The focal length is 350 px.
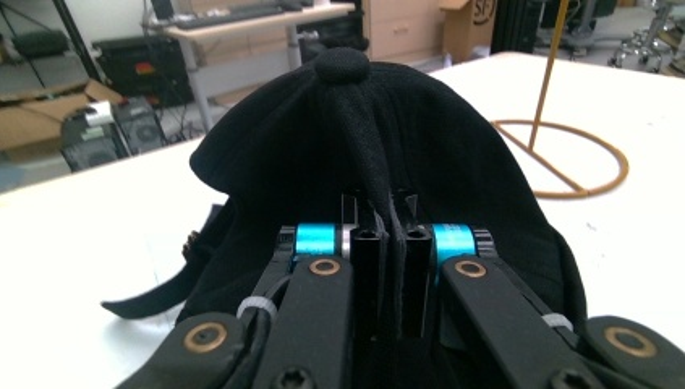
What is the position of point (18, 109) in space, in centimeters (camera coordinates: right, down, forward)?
(-167.3, -44.0, 178.4)

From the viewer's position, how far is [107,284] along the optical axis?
0.246 m

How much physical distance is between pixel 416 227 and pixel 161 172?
0.373 meters

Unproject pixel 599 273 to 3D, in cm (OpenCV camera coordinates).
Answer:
(16.5, 5.0, 22.4)

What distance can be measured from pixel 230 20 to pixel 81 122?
0.702m

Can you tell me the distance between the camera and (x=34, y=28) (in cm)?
230.8

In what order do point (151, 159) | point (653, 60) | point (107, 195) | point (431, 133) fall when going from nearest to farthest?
point (431, 133) → point (107, 195) → point (151, 159) → point (653, 60)

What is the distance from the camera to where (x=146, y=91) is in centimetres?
234.7

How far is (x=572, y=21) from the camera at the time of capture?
3469 millimetres

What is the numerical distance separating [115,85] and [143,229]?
248.9cm

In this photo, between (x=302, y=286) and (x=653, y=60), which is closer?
(x=302, y=286)

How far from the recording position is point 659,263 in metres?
0.228

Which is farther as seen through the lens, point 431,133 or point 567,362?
point 431,133

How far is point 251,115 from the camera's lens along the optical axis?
0.133 meters

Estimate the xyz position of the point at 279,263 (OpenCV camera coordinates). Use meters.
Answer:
(-0.015, 0.016, 0.082)

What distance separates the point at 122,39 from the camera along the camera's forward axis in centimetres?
222.0

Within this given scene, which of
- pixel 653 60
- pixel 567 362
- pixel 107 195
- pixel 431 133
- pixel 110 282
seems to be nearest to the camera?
pixel 567 362

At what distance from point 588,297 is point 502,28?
1635 millimetres

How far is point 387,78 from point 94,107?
66.05 inches

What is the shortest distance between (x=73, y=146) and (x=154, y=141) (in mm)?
334

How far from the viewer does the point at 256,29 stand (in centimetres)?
137.1

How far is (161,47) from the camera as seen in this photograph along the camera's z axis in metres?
2.195
